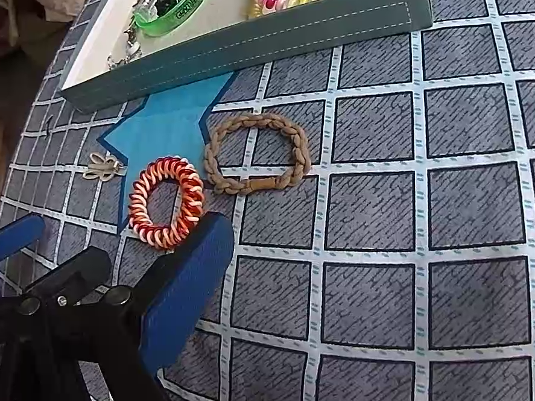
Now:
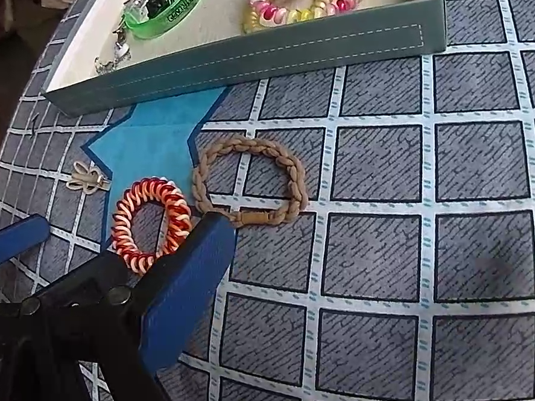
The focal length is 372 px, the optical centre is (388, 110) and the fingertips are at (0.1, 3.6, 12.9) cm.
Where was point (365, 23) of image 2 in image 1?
[356, 3]
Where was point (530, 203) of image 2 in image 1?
[514, 155]
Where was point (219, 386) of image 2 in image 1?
[230, 347]
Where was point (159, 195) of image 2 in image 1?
[173, 171]
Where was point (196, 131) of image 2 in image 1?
[206, 113]
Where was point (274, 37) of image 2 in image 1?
[276, 22]
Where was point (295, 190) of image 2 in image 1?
[299, 155]
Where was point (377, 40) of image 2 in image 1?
[368, 19]
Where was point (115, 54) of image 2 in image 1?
[127, 52]
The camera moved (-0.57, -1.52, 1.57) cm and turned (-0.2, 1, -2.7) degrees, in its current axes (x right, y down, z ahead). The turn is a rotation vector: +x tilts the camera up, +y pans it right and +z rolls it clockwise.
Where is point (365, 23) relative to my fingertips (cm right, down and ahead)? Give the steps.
Match in image 1: (356, 3)
Lens distortion: too large to triangulate
Depth ≈ 15.7 cm
Right of the camera = (x - centre x) · depth / focal length = (365 - 388) · 15.7 / 372 = -1.0 cm
Down from the camera = (y - centre y) · depth / focal length = (23 - 110) · 15.7 / 372 = -3.7 cm
From the fingertips = (right, down, depth) - fingertips = (-1.0, -3.7, 15.7) - (0.1, 3.6, 12.9) = (-1.1, -7.3, 2.8) cm
Between the fingers? no
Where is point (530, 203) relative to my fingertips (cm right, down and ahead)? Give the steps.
Match in image 1: (514, 155)
Lens distortion: too large to triangulate
Depth ≈ 13.3 cm
Right of the camera ≈ 5.5 cm
Down from the camera ≈ 3.6 cm
From the fingertips = (right, down, depth) - fingertips = (5.5, 3.6, 13.3) - (0.1, 3.6, 12.9) = (5.4, 0.0, 0.4) cm
Between the fingers? no
